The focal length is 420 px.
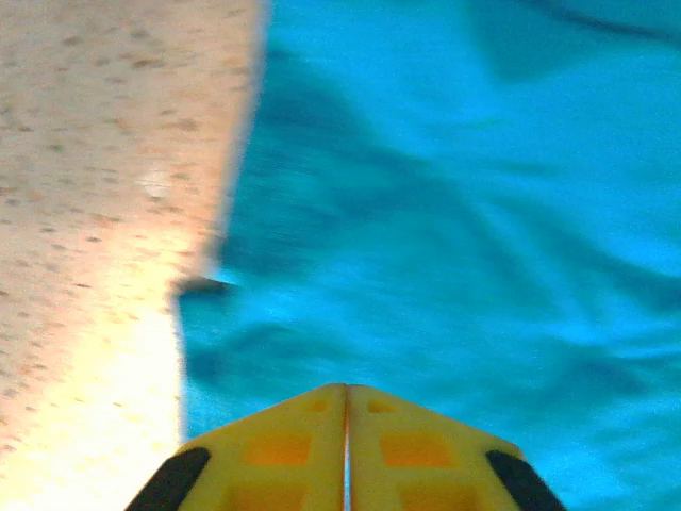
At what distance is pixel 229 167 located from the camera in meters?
0.125

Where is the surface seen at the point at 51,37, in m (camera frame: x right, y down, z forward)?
(-0.073, -0.055, 0.104)

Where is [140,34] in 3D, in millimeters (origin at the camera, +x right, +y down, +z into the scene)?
(-53, -58, 109)

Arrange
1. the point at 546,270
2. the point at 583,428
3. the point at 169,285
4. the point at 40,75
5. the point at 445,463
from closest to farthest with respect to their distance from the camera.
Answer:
the point at 445,463 → the point at 40,75 → the point at 169,285 → the point at 546,270 → the point at 583,428

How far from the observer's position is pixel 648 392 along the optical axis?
0.596 ft

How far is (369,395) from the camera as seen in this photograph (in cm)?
8.2

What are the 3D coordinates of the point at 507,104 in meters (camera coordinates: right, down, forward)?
(0.055, -0.050, 0.137)

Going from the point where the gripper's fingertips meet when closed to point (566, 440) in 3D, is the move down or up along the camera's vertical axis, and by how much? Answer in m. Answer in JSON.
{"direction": "down", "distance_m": 0.049}

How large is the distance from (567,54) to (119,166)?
0.145 m

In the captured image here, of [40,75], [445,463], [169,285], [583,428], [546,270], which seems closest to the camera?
[445,463]

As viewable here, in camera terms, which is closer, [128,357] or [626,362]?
[128,357]

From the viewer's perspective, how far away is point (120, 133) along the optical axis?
0.115 m

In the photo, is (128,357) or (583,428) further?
(583,428)

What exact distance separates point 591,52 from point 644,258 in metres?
0.081

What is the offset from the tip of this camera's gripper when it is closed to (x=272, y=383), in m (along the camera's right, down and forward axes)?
(-0.026, 0.013, 0.058)

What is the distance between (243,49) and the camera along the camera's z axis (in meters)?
0.116

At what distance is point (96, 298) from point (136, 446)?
0.190 feet

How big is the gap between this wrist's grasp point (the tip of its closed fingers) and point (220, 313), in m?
0.062

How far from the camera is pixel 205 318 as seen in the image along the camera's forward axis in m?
0.137

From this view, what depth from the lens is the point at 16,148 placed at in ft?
0.359

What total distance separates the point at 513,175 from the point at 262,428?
0.391 feet

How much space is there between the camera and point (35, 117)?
108mm

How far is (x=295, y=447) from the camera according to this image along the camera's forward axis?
0.071 meters

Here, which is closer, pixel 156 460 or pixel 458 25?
pixel 458 25

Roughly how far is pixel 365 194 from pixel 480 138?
0.043 metres

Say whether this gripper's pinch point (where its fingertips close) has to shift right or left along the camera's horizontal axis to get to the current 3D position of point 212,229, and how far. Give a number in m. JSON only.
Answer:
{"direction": "left", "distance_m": 0.041}

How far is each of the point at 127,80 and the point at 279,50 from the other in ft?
0.139
